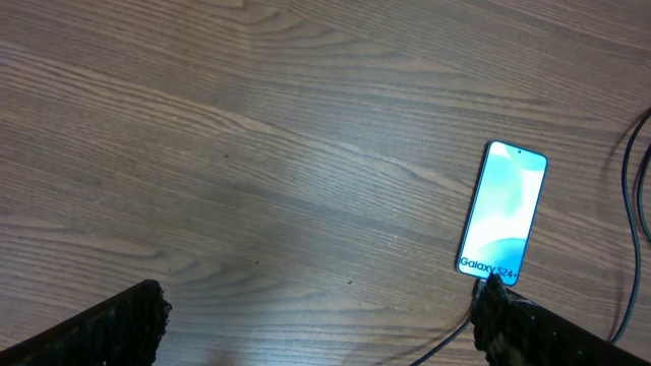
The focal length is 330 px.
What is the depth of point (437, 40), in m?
0.381
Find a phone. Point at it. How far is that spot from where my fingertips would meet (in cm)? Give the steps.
Where the fingertips would meet: at (323, 300), depth ≈ 9.5 cm
Phone: at (514, 169), depth ≈ 38.0 cm
Forward = object depth - fingertip depth = 38.0 - 9.5 = 28.5 cm
Right of the fingertips ≈ 21.8 cm
Down from the fingertips ≈ -5.0 cm
Total distance = sqrt(forward^2 + right^2 + down^2) = sqrt(28.5^2 + 21.8^2 + (-5.0)^2) = 36.2 cm
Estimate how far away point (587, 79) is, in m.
0.400
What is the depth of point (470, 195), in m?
0.382
